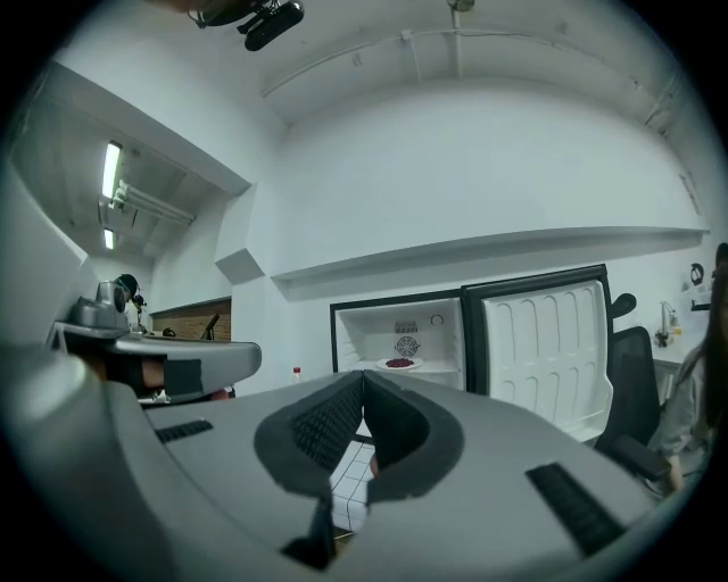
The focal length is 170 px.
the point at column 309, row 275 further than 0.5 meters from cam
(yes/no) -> Yes
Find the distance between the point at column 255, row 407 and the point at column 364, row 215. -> 0.84 meters
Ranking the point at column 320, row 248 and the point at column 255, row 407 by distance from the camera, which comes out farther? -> The point at column 320, row 248
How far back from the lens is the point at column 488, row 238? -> 0.62 meters
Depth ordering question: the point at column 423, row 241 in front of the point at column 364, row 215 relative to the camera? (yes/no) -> Yes
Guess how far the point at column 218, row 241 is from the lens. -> 0.96 meters
